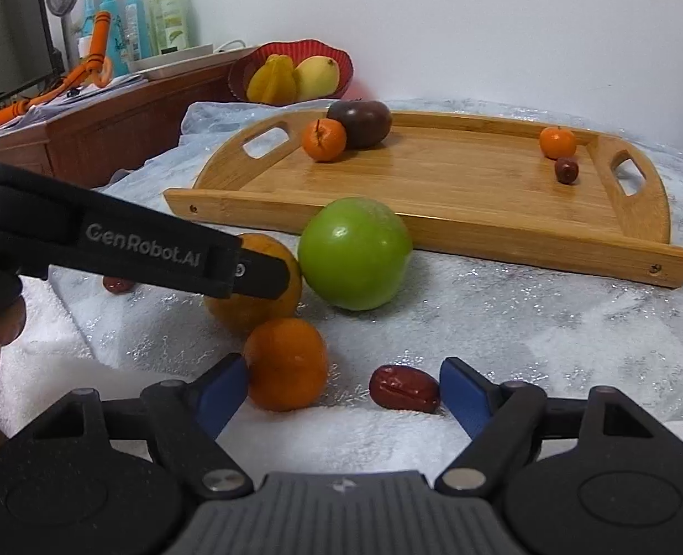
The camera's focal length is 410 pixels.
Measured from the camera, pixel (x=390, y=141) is 15.8 in away.
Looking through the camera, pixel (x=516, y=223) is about 8.4 in away.
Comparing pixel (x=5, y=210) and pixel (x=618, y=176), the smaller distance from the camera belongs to pixel (x=5, y=210).
